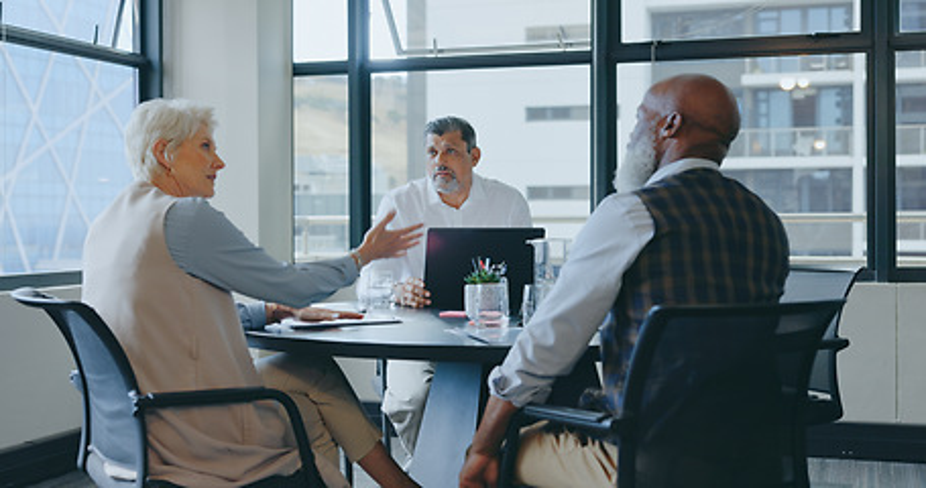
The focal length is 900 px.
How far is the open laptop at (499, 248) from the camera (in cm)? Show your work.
Opposite edges: (424, 272), (534, 272)
Physical size ≈ 34.6 cm
Apparent size = 534 - 424 = 110 px
Distance from the camera = focal length · physical size / apparent size = 900 · 34.6 / 110 = 283.1 cm
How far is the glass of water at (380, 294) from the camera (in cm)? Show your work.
Opposite edges: (378, 270), (378, 312)
Physical size ≈ 13.6 cm
Apparent size = 312 - 270 = 42 px
Distance from the camera = focal length · physical size / apparent size = 900 · 13.6 / 42 = 291.4 cm
